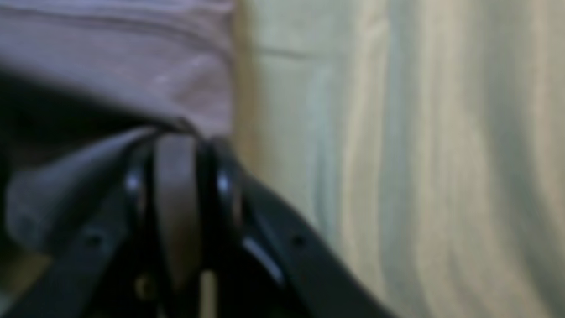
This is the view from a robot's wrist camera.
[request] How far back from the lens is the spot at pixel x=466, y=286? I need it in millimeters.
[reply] 231 mm.
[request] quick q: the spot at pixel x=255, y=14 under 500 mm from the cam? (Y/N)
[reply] Y.
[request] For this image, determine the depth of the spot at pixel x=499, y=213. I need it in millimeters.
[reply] 245 mm.
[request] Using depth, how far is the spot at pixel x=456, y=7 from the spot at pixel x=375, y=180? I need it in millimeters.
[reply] 110 mm.
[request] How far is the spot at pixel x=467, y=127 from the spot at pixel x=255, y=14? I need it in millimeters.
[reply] 123 mm.
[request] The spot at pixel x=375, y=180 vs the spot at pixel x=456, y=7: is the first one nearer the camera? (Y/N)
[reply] Y.
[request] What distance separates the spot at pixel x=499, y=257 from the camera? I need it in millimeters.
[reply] 238 mm.
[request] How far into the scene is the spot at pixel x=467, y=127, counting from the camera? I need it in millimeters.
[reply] 256 mm.
